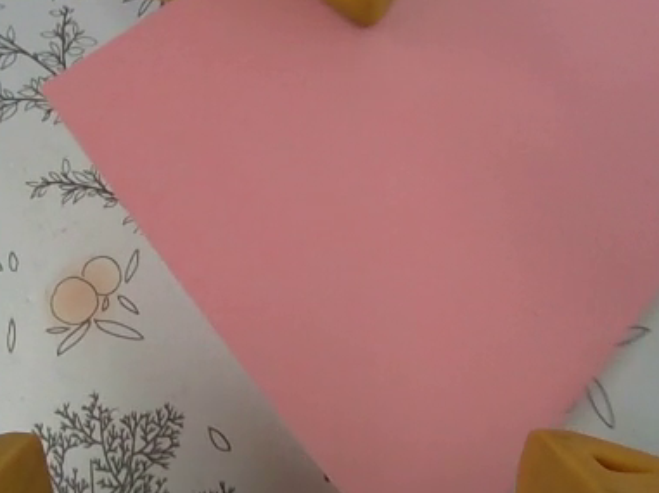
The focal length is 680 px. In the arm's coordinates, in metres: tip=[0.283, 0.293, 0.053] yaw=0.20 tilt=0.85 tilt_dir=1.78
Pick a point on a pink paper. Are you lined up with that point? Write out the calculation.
Pink paper: pixel (422, 211)
Spot straight below the gripper: (285, 476)
Offset right in the picture: about 0.024 m
Offset up in the picture: about 0.041 m
Picture right, in the arm's axes = (cos(yaw), sin(yaw)) = (cos(0.20), sin(0.20)) = (0.980, 0.199)
Picture up, in the arm's axes = (-sin(yaw), cos(yaw)) = (-0.199, 0.980)
Move = offset right * picture right + offset up * picture up = 0.024 * (0.980, 0.199) + 0.041 * (-0.199, 0.980) = (0.015, 0.045) m
Target = tip + move = (0.283, 0.293) + (0.015, 0.045) = (0.298, 0.338) m
Length of the move = sqrt(0.015^2 + 0.045^2) = 0.047 m
Lined up (within 0.02 m)? 0.047 >= 0.02, so no
